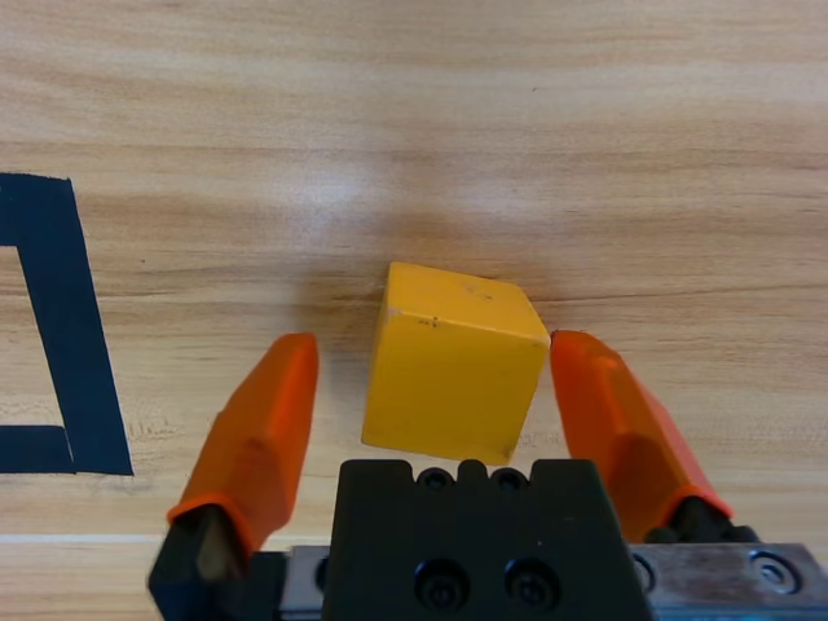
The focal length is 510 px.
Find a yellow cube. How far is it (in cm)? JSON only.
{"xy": [461, 343], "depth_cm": 11.8}
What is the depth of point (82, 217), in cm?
14.5
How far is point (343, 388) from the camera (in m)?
0.169
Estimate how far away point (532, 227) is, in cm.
15.0
